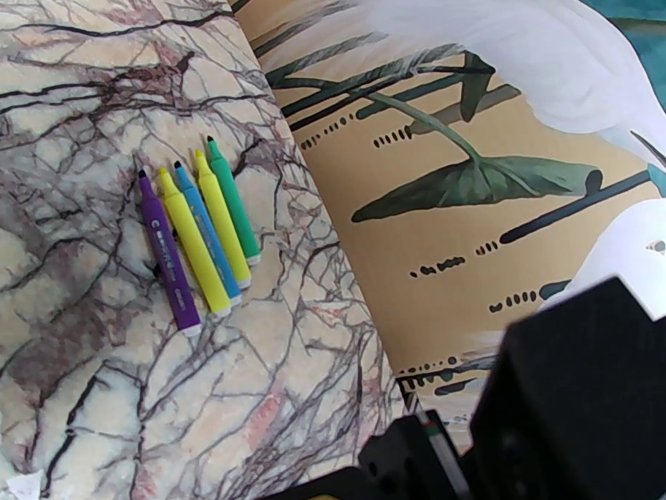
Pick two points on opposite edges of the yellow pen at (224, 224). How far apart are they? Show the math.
Real size ~ 12.2 cm
Endpoints: (196, 152), (248, 285)
Apparent size = sqrt((248 - 196)**2 + (285 - 152)**2) = 143 px
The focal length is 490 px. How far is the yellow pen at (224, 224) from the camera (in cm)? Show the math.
Distance = focal length * real size / apparent size = 490 * 12.2 / 143 = 41.8 cm
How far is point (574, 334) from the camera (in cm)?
7.2
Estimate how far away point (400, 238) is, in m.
0.664
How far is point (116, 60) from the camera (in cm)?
34.4
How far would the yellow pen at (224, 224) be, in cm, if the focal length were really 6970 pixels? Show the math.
Distance = focal length * real size / apparent size = 6970 * 12.2 / 143 = 594.6 cm
